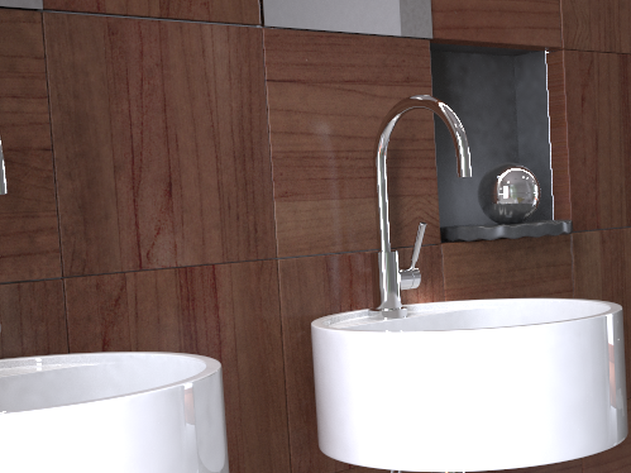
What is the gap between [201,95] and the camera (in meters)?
1.50

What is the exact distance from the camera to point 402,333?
131cm

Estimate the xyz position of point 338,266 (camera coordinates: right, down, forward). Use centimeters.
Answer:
(3, 4, 163)

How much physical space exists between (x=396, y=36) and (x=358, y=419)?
63cm

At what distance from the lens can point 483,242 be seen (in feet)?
5.95

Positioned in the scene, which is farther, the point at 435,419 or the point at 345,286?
the point at 345,286

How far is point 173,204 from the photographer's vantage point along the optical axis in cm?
147

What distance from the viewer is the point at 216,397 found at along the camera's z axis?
3.54ft

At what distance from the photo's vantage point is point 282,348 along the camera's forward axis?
5.15 feet

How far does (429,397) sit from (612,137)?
35.7 inches

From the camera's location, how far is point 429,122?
1.74 meters

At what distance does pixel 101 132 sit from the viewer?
141 cm

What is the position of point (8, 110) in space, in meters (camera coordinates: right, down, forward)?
(-0.36, -0.15, 1.34)

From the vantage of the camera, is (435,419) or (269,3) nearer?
(435,419)

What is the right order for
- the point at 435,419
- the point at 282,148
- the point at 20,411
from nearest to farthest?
the point at 20,411, the point at 435,419, the point at 282,148

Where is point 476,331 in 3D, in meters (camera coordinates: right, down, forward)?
(0.19, 0.11, 1.29)

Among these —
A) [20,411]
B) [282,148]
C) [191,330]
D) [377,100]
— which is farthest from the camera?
[377,100]

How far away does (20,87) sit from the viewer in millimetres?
1346

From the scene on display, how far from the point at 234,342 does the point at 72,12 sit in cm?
47

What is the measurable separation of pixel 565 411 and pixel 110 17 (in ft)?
2.42

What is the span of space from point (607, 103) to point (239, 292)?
86cm

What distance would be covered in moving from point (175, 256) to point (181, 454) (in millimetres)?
496

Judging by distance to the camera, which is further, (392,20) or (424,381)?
(392,20)
